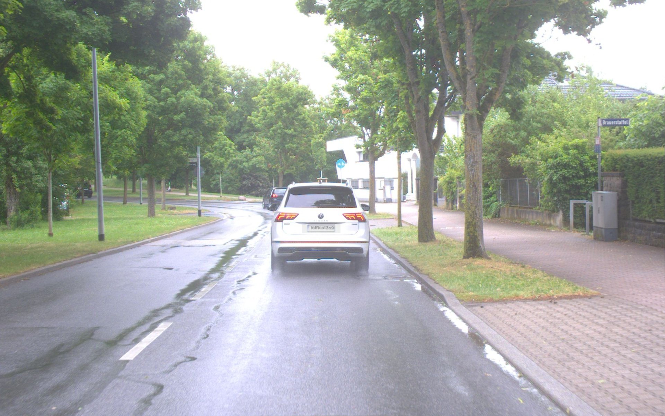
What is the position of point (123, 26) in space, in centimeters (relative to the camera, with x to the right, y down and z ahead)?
(-460, -393, 2645)

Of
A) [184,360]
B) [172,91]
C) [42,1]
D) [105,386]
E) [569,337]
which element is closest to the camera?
[105,386]

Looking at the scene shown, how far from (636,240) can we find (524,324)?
47.8 ft

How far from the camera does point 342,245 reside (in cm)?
2065

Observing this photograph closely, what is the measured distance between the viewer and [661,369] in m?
9.49

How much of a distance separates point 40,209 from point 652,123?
2729 centimetres

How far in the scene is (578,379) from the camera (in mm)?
9284

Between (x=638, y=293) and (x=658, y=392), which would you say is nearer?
(x=658, y=392)

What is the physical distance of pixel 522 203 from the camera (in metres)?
44.0

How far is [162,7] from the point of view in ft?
85.8

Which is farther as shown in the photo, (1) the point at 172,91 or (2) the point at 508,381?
(1) the point at 172,91

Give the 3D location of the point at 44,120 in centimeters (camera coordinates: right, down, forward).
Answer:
(-734, -213, 3047)

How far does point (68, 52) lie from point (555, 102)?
19.3 metres

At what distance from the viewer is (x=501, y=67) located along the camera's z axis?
2054 cm

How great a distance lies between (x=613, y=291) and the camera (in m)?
15.5

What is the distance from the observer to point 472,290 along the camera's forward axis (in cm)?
1626

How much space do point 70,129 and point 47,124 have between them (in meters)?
5.65

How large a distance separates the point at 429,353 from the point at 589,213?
24.7m

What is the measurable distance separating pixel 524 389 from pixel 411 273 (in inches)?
454

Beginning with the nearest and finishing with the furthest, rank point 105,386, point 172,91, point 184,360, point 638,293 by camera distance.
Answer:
point 105,386 < point 184,360 < point 638,293 < point 172,91

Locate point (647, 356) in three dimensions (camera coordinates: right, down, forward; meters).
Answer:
(2.70, 1.29, 10.11)

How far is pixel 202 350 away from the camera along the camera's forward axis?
1109 centimetres
